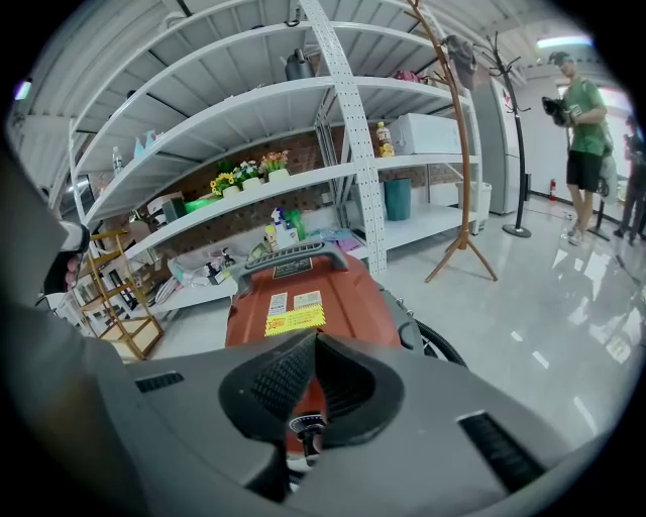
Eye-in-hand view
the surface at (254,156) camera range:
103.7cm
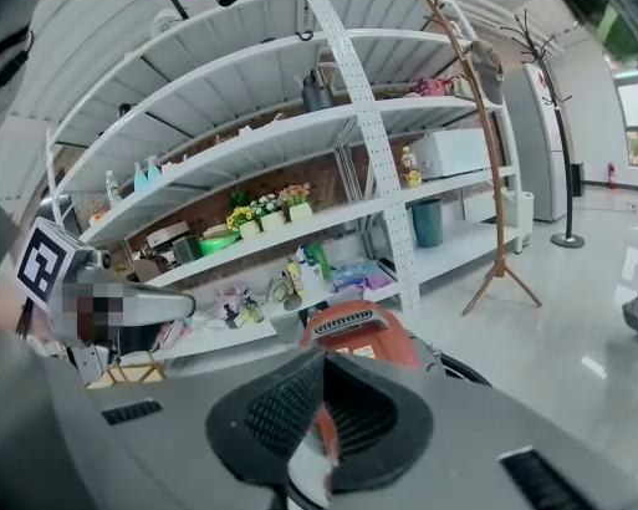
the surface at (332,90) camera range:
109.2cm
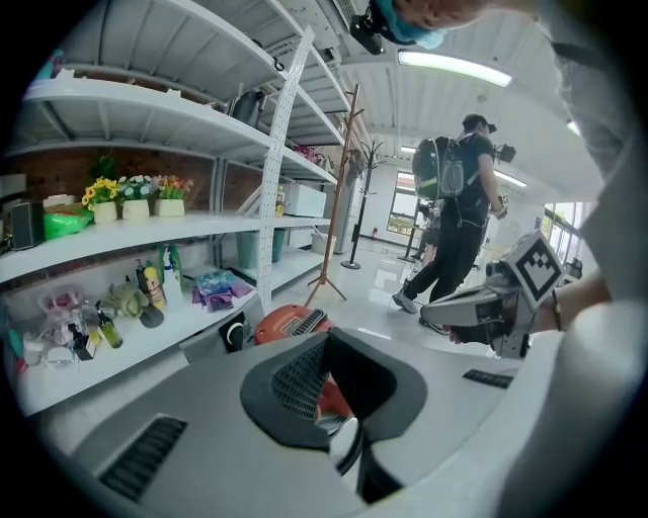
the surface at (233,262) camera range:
117.3cm
